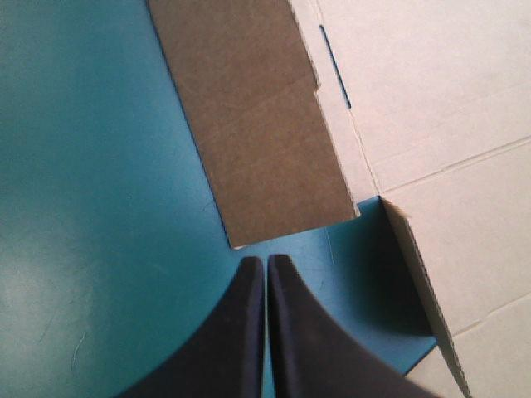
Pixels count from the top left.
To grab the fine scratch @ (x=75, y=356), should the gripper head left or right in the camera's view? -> left
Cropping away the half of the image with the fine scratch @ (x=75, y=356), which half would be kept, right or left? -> right
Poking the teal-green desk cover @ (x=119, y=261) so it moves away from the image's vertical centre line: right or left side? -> right
